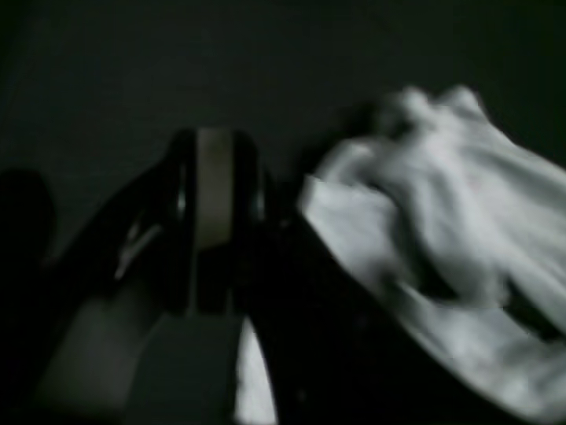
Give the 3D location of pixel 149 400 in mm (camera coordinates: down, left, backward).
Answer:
(92, 65, -204)

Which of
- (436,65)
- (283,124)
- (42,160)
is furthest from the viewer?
(436,65)

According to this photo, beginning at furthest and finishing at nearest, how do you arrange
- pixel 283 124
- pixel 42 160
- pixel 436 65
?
pixel 436 65, pixel 283 124, pixel 42 160

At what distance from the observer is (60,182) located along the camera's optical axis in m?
0.206

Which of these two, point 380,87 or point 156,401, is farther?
point 380,87

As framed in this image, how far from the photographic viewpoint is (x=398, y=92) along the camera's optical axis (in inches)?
15.58

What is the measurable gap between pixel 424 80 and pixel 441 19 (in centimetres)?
10.3

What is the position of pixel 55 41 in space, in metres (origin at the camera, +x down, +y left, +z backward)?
(-0.098, 0.130, -0.223)

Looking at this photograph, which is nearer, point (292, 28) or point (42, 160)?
point (42, 160)

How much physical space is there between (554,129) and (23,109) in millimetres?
557

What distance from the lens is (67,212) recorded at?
0.205 m

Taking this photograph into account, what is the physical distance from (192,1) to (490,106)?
1.090 ft

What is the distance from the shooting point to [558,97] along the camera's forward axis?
0.574 m

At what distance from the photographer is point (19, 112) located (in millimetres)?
203

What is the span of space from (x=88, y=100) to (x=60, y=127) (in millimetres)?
24

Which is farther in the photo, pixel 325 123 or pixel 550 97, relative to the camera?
pixel 550 97

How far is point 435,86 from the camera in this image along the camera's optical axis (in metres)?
0.430

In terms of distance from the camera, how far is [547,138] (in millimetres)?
524

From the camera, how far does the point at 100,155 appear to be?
22.3 cm

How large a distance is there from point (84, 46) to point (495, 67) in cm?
44.7

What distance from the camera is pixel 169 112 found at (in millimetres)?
256

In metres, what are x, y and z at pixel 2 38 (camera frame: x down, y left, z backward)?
(-0.095, 0.152, -0.207)

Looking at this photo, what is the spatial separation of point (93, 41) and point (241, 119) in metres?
0.106
